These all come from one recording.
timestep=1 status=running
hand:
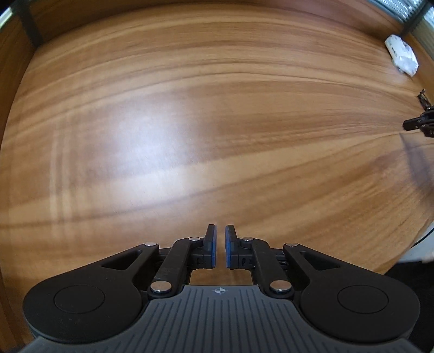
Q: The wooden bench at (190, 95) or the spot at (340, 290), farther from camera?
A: The wooden bench at (190, 95)
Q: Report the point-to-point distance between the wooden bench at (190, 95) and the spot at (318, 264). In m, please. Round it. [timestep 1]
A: 0.19 metres
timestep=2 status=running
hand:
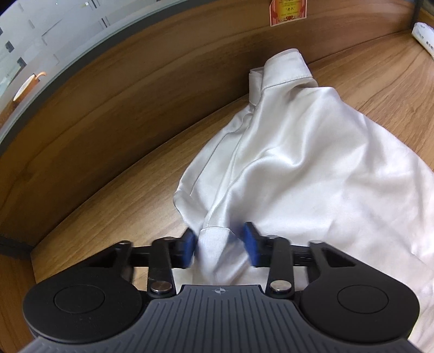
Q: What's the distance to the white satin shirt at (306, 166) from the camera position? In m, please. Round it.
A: 0.15 metres
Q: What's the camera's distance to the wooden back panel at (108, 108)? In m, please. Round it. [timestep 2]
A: 0.13 metres
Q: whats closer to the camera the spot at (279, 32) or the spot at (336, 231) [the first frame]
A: The spot at (336, 231)
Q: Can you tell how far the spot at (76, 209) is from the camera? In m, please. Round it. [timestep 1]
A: 0.16 metres
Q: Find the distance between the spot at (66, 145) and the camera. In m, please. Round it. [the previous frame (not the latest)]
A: 0.17 metres
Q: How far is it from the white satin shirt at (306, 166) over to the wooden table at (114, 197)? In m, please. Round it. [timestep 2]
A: 0.18 metres
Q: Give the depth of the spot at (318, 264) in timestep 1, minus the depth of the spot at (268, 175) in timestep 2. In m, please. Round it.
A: -0.07 metres
